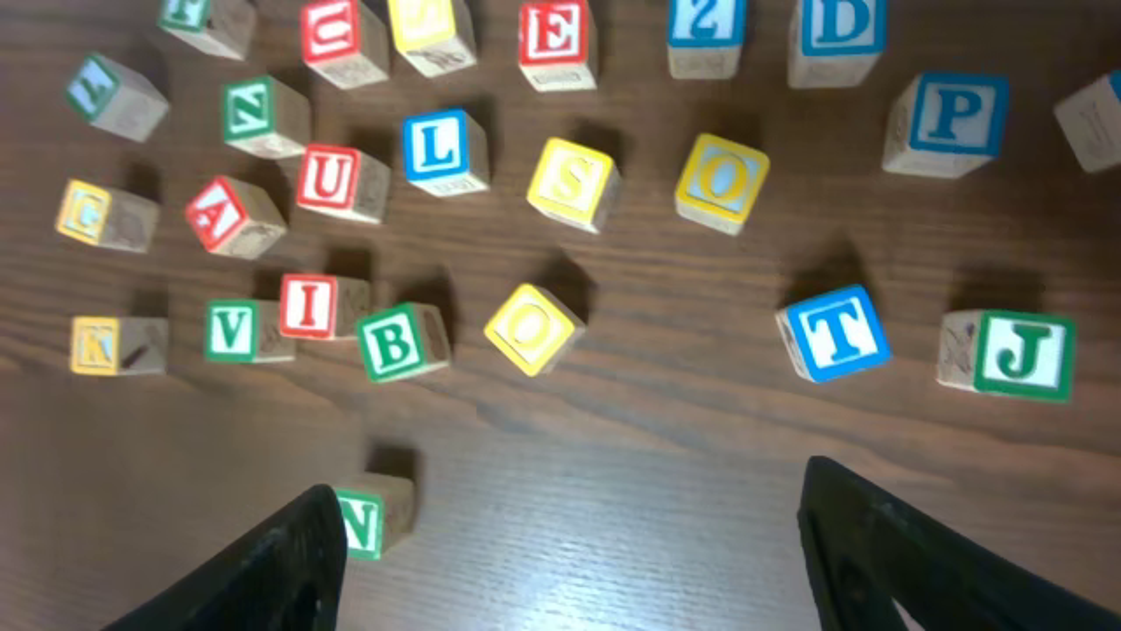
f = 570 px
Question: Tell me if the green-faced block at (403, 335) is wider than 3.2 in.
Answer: No

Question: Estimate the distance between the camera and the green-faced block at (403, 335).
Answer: Depth: 10.1 in.

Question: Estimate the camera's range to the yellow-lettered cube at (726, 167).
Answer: About 8.9 in.

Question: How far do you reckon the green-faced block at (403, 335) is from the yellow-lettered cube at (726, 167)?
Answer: About 6.1 in.

